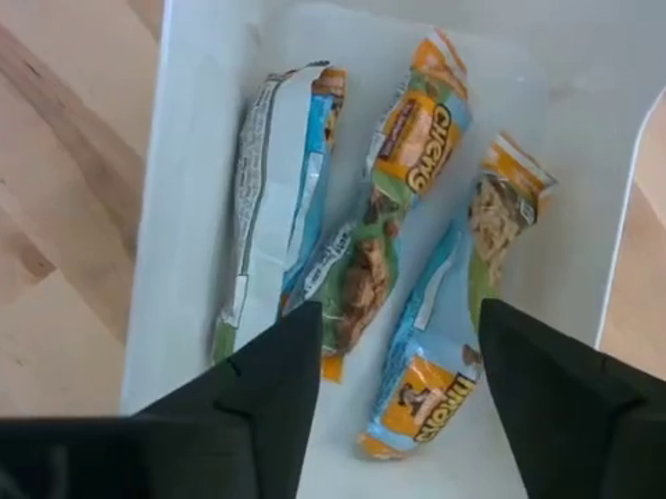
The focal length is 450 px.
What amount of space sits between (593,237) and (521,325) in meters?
0.083

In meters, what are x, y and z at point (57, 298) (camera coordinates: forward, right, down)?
(0.189, -0.110, 0.020)

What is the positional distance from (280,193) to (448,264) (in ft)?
0.222

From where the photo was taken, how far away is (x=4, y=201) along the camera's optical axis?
186mm

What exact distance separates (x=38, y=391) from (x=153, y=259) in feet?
0.409

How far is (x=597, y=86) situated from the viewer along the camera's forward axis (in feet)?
0.508

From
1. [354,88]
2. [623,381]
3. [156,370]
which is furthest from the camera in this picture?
[354,88]

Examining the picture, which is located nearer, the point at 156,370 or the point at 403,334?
the point at 156,370

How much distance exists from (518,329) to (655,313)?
0.159m

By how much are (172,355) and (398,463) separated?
4.52 inches

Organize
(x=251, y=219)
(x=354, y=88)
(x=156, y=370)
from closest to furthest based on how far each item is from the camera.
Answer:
(x=156, y=370) → (x=251, y=219) → (x=354, y=88)

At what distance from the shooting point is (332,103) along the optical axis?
16.2 cm

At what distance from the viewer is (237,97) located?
17.2 centimetres

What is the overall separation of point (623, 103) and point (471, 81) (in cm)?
6.0

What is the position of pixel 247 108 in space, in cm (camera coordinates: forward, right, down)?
(17.8, -3.3, -5.4)

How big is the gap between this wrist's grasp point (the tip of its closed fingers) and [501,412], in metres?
0.028

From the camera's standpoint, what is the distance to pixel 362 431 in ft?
0.635

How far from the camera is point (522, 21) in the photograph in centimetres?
18.0

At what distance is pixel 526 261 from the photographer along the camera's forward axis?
181mm

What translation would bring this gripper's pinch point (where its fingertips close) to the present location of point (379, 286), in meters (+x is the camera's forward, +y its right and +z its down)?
(0.057, -0.002, -0.005)

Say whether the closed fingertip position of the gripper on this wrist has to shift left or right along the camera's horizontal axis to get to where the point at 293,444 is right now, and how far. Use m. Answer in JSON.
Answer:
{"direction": "left", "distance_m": 0.026}

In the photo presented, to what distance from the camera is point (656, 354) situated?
198mm

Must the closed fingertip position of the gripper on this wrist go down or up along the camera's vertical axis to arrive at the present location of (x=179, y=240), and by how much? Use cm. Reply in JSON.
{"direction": "up", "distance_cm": 2.1}

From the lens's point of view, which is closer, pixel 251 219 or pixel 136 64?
pixel 251 219

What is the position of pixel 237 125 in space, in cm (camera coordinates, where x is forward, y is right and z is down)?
(17.1, -3.5, -4.6)

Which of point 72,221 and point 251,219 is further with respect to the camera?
point 72,221

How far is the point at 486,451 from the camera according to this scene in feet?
0.643
